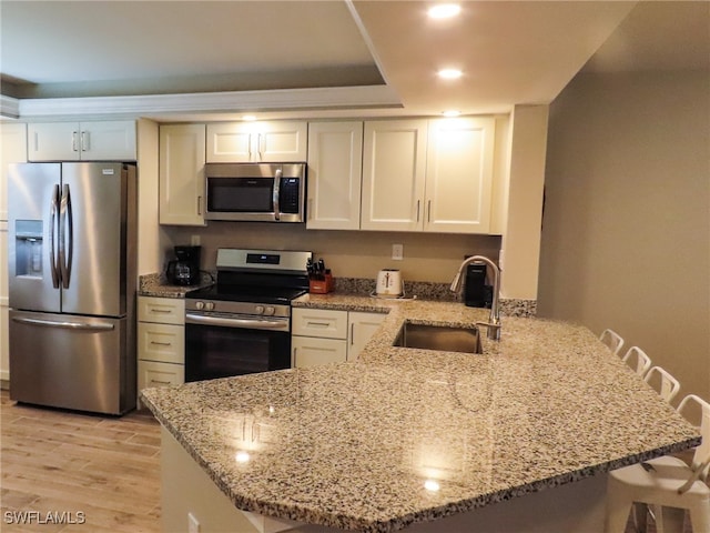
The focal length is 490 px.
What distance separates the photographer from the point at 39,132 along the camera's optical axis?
3.61m

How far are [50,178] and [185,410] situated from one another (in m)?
2.92

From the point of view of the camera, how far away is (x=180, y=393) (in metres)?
1.44

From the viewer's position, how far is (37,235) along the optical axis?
11.6ft

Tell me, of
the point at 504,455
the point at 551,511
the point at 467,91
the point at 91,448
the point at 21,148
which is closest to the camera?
the point at 504,455

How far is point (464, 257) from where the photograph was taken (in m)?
3.53

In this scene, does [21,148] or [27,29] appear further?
[21,148]

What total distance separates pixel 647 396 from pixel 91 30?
3.06 m

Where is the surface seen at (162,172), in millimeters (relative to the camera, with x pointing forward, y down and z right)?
(3674, -709, -1456)

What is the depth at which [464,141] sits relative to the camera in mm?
3186

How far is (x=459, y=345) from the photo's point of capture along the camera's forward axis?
2.63 m

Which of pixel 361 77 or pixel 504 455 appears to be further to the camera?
pixel 361 77

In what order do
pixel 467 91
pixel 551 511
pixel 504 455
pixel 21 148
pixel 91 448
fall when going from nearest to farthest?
pixel 504 455 → pixel 551 511 → pixel 467 91 → pixel 91 448 → pixel 21 148

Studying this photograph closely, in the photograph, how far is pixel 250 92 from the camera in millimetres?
3174

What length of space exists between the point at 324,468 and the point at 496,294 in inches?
56.0

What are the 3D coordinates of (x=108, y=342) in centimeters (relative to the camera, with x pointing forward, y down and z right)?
(343, 54, -174)

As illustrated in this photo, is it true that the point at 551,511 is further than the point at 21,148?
No

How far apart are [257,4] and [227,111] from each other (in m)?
1.11

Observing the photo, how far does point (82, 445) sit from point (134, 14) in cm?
253

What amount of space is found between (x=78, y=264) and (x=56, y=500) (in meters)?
1.60

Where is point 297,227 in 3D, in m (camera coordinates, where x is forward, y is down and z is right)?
(3.78, -0.31, -0.45)

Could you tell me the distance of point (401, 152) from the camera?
10.8 feet

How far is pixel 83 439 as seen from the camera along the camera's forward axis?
10.3 feet
